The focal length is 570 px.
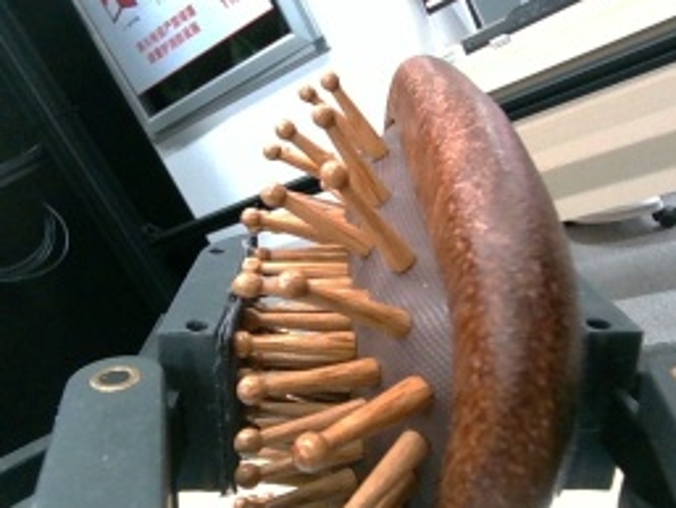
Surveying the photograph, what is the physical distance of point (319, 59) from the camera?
1315 millimetres

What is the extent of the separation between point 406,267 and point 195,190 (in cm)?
163.5

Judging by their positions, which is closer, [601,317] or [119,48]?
[601,317]

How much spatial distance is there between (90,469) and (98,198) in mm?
1445

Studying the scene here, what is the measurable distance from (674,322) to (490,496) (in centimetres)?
147.8

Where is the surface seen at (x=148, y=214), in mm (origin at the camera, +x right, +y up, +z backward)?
(-479, 100, -1431)

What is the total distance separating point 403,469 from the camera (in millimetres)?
77

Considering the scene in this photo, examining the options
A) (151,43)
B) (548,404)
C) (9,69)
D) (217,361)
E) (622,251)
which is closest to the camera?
(548,404)

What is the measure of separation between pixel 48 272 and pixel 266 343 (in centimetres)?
146.9

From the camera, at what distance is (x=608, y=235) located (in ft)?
5.840

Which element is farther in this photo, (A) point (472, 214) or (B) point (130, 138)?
(B) point (130, 138)

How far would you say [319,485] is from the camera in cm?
8.8

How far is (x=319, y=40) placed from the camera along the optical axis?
1278mm

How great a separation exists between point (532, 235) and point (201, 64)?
4.884ft

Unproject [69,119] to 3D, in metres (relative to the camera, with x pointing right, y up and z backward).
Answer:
(-0.643, 0.321, -1.343)

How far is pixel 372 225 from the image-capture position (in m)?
0.089

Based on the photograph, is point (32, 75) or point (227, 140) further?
point (227, 140)

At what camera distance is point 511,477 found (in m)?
0.062

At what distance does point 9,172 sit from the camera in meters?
1.301

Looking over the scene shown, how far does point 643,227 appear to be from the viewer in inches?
67.89

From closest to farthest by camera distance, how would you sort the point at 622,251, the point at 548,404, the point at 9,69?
the point at 548,404, the point at 9,69, the point at 622,251

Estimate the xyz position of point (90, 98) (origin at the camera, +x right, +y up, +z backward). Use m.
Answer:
(-0.582, 0.365, -1.320)
